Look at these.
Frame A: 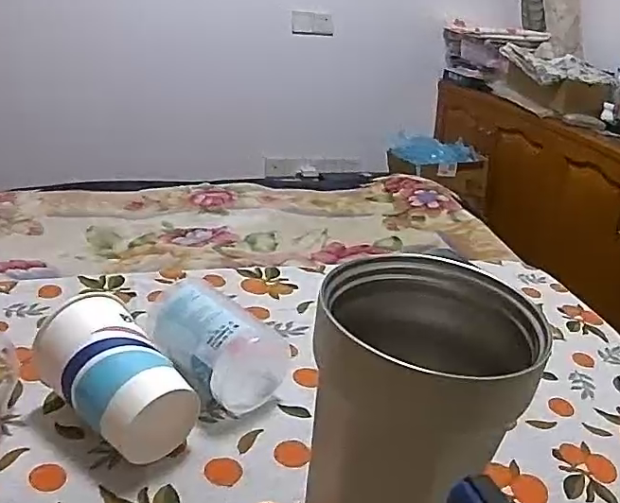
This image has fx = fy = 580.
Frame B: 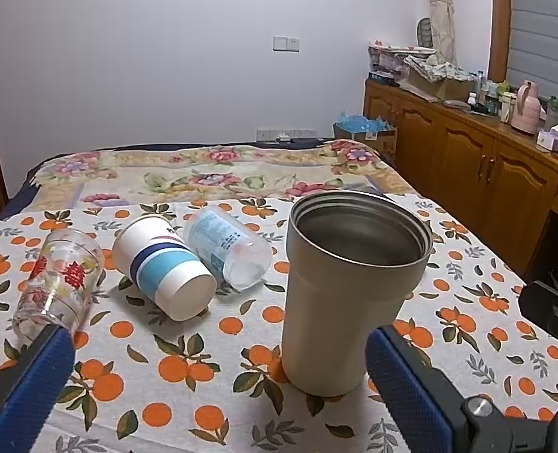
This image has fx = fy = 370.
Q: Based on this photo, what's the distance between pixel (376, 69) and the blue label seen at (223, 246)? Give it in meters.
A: 2.35 meters or so.
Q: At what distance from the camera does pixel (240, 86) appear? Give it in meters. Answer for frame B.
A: About 2.16 meters from the camera.
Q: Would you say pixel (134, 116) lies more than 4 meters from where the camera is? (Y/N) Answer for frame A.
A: N
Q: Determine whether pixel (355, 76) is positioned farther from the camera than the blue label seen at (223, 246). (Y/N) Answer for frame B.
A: Y
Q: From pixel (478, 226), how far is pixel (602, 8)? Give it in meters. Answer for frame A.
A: Around 1.34 meters.
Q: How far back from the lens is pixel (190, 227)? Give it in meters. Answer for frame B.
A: Somewhere near 0.37 meters.
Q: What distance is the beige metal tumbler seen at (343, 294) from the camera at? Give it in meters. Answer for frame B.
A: Roughly 0.19 meters from the viewpoint.
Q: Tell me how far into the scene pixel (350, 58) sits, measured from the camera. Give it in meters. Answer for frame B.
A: About 2.27 meters.
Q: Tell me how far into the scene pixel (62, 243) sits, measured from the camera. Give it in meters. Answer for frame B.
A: Depth: 0.29 meters.
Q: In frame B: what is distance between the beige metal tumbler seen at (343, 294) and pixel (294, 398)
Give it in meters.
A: 0.11 meters or so.
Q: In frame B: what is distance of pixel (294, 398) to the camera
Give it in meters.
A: Close to 0.25 meters.
